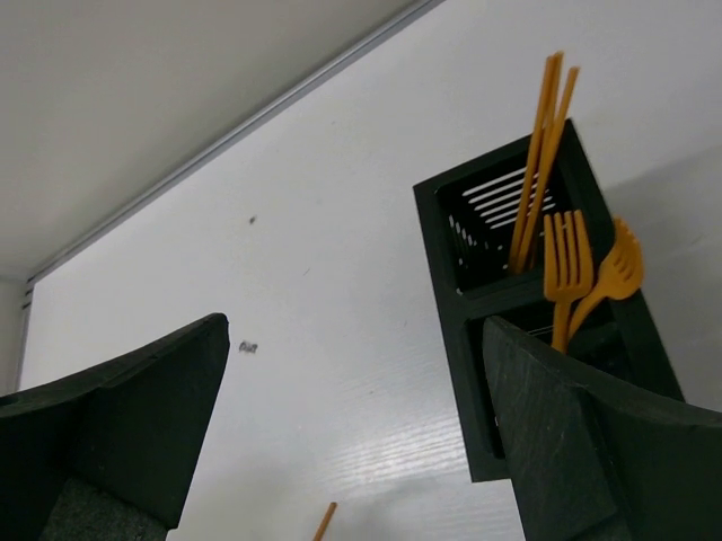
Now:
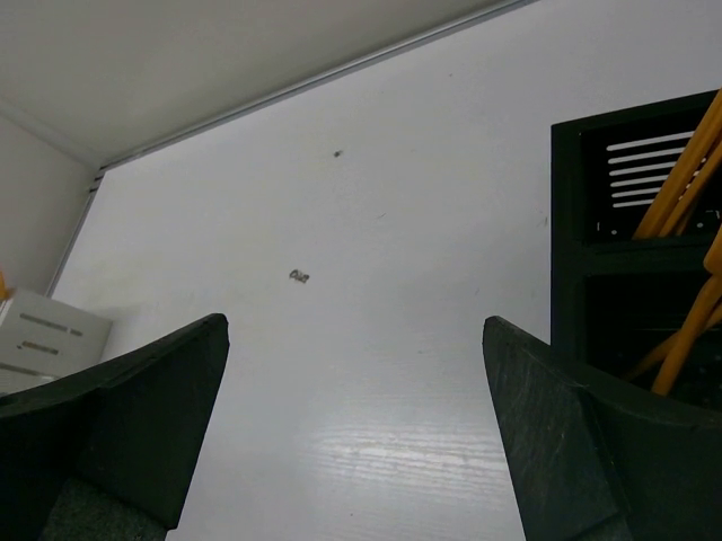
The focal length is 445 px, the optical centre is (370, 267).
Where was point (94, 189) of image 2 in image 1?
[27, 305]
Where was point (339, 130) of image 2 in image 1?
[248, 195]
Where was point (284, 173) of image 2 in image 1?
[209, 248]
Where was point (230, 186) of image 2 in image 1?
[162, 272]
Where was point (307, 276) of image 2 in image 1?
[255, 346]
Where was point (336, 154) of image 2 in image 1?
[251, 221]
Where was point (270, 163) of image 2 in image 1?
[193, 242]
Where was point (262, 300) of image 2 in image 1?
hidden
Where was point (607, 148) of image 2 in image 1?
[463, 194]
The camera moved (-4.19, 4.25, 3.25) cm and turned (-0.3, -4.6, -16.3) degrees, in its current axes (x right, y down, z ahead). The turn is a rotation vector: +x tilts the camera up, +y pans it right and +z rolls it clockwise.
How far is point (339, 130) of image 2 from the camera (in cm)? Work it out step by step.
Match in image 1: (248, 195)
Lens distortion: small
Corrected for the turn = (248, 195) rotated by (0.3, 4.6, 16.3) degrees = (310, 168)
Shift in y = 168 - 130 = 38 px
Pixels from centre = 168 - 267 = -99 px
Depth = (focal length * move down - pixels from centre * move ahead) / shift = (445 * 4.25 - (-99) * 3.25) / 38 = (1891.25 - (-321.75)) / 38 = 2213 / 38 = 58.2 cm
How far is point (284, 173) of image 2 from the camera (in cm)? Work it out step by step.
Match in image 1: (209, 248)
Lens distortion: small
Corrected for the turn = (209, 248) rotated by (0.3, 4.6, 16.3) degrees = (260, 208)
Shift in y = 208 - 173 = 35 px
Pixels from centre = 208 - 267 = -59 px
Depth = (focal length * move down - pixels from centre * move ahead) / shift = (445 * 4.25 - (-59) * 3.25) / 35 = (1891.25 - (-191.75)) / 35 = 2083 / 35 = 59.5 cm
